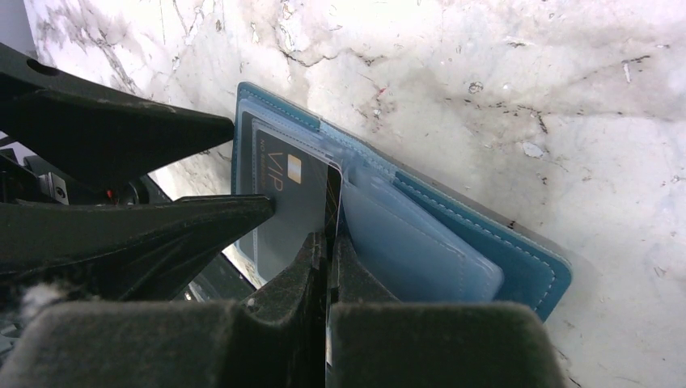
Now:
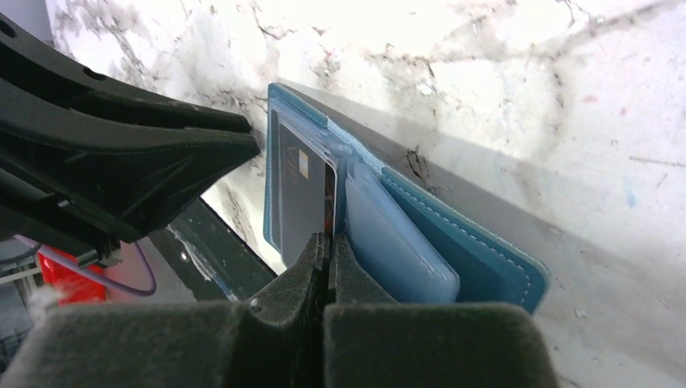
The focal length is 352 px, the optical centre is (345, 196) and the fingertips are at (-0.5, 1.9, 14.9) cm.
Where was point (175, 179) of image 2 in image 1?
[170, 260]
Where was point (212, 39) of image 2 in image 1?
[219, 61]
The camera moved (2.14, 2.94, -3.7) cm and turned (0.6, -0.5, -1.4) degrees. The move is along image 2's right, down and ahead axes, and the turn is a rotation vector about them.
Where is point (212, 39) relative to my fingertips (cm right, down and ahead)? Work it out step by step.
Same point in image 1: (219, 61)
Lens distortion: small
With the camera's turn undone = (219, 61) rotated by (-0.6, 0.5, 1.4) degrees = (226, 63)
Shift in y = 63 − 39 = 24 px
Pixels from centre = 63 − 196 = -133 px
Depth = (focal length × move down − pixels from centre × move ahead) / shift = (352 × 2.94 − (-133) × (-3.7)) / 24 = (1034.88 − 492.1) / 24 = 542.78 / 24 = 22.6 cm
Right of the camera = (x − centre x) × depth / focal length = (212 − 345) × 22.6 / 352 = -8.5 cm
Down from the camera = (y − centre y) × depth / focal length = (39 − 196) × 22.6 / 352 = -10.1 cm
Offset = (right, down, depth) − fingertips = (-8.5, -10.1, 22.6) − (-0.5, 1.9, 14.9) = (-8.0, -12.0, 7.7) cm
Would the fingertips close on that exact spot? no
